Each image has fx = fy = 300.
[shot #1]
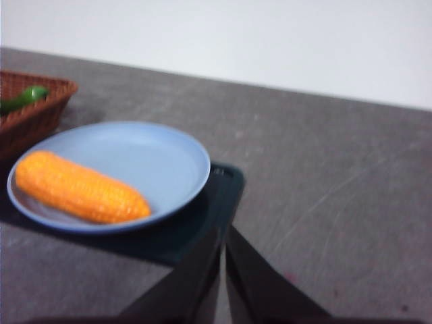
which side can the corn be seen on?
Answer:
left
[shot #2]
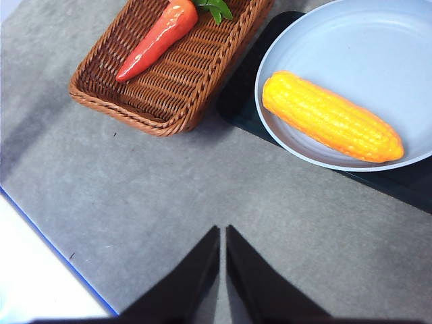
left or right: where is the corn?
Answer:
right
